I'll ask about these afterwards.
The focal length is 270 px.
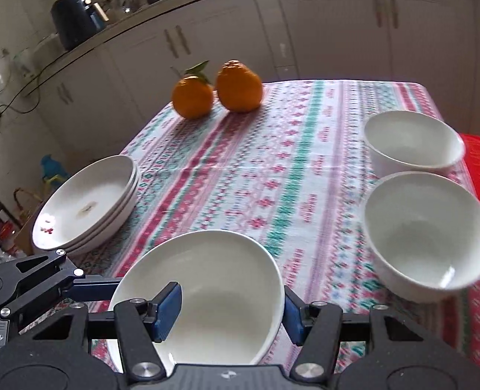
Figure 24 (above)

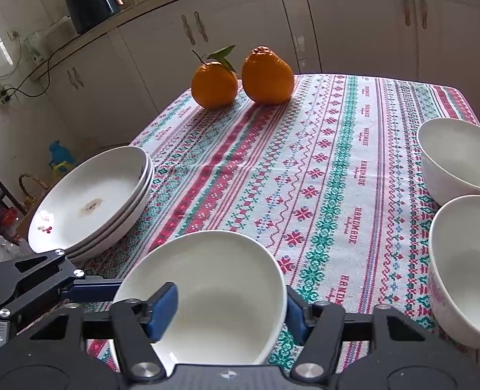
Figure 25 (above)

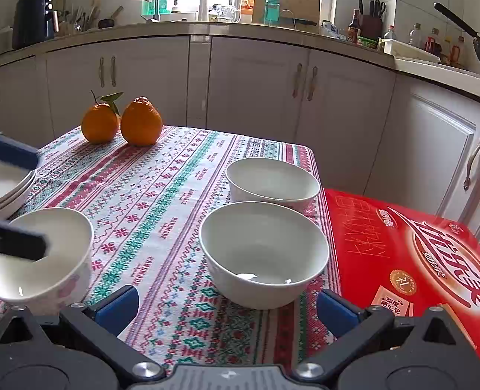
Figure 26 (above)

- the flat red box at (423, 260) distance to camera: 31 cm
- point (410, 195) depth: 81 cm
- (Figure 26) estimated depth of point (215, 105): 111 cm
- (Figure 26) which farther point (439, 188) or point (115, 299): point (439, 188)
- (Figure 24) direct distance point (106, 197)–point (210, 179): 16 cm
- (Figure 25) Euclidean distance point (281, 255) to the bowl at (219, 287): 8 cm
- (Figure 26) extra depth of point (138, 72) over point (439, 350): 100 cm
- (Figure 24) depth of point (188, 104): 48 cm
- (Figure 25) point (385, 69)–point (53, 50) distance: 179 cm
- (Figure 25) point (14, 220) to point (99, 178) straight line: 125 cm
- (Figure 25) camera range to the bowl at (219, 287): 16 cm
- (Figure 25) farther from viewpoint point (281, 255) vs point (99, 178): point (99, 178)
